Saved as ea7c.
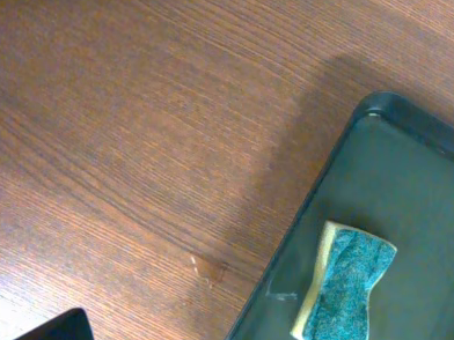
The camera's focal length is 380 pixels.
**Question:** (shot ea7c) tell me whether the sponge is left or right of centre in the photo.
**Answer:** Right.

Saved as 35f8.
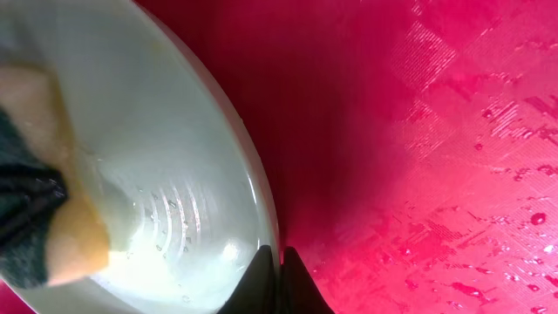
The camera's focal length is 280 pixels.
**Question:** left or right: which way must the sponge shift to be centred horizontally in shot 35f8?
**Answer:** Right.

